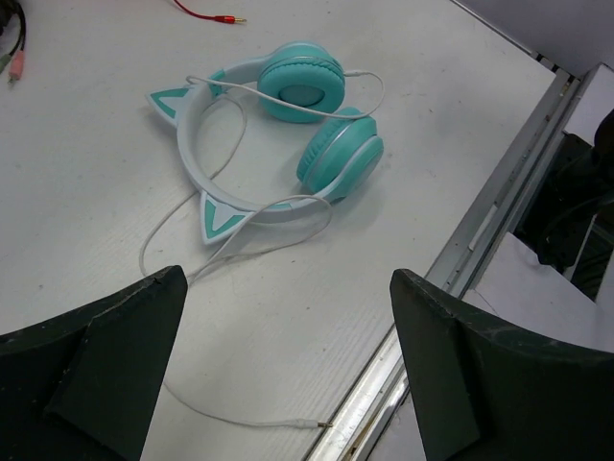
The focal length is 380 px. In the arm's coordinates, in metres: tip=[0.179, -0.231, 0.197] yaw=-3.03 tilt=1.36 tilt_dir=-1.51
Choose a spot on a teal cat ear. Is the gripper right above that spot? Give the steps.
Teal cat ear: pixel (167, 101)
Spot straight below the gripper: (243, 352)
Offset right in the image ~ -0.094 m
Offset up in the image ~ 0.225 m
Image right, in the arm's axes = (cos(yaw), sin(yaw)) = (cos(-3.03), sin(-3.03)) = (-0.994, -0.111)
Image up, in the arm's axes = (-sin(yaw), cos(yaw)) = (0.111, -0.994)
Move = offset right * image right + offset up * image up = -0.094 * (-0.994, -0.111) + 0.225 * (0.111, -0.994) = (0.118, -0.213) m
Goal = tip + move = (0.179, -0.231) + (0.118, -0.213) = (0.297, -0.444) m
Length of the move = sqrt(0.118**2 + (-0.213)**2) = 0.244 m
Lined up (within 0.02 m)? 0.244 >= 0.02, so no
